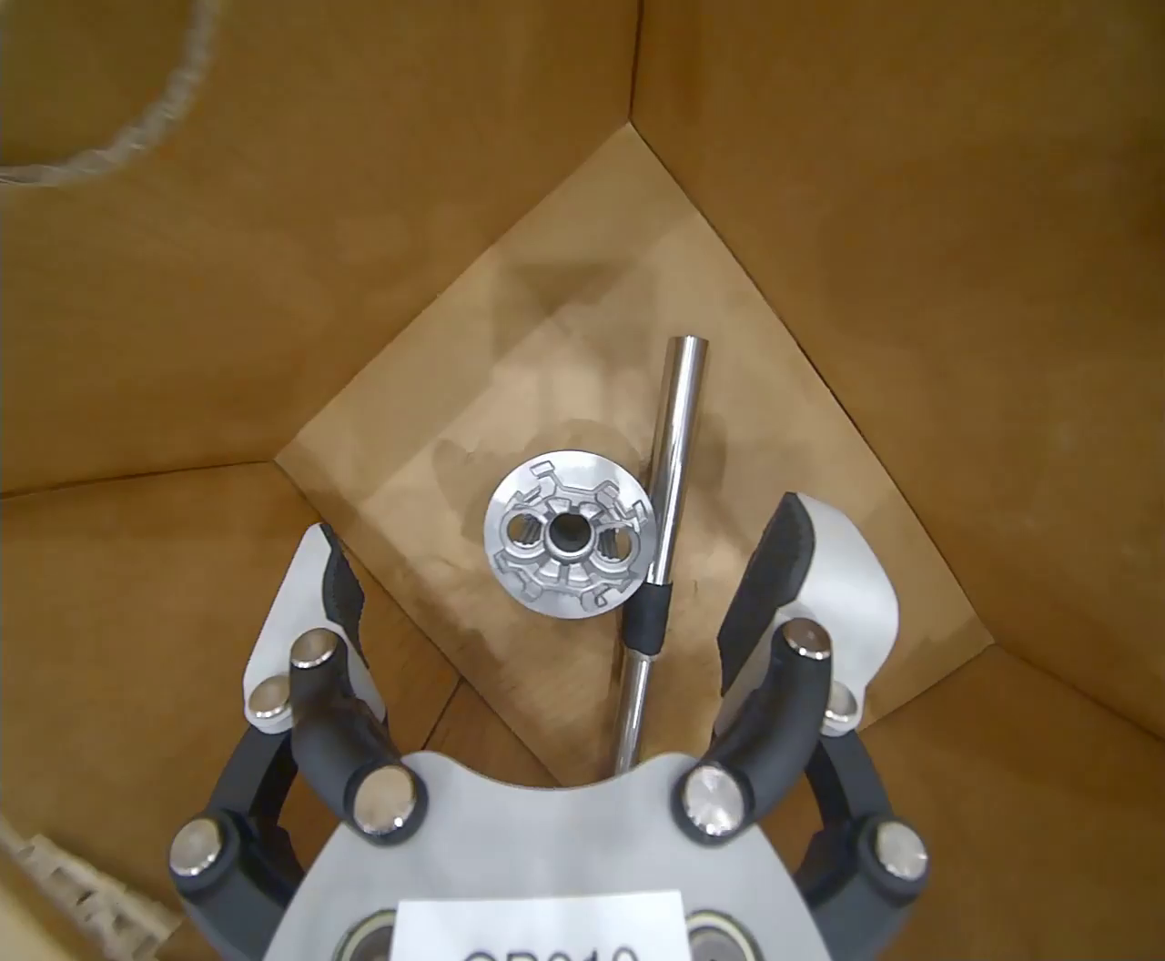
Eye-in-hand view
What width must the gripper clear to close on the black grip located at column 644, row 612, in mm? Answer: Approximately 19 millimeters.
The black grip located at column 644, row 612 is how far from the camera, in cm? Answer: 19.3 centimeters, roughly.
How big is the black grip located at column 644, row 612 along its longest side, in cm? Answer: Roughly 3.1 centimeters at its longest.
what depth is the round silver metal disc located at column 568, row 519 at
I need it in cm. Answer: I'd say 16.4 centimeters.
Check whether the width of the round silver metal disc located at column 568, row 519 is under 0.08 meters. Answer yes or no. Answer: yes
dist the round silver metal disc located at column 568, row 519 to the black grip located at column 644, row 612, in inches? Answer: Roughly 2.4 inches in a straight line.
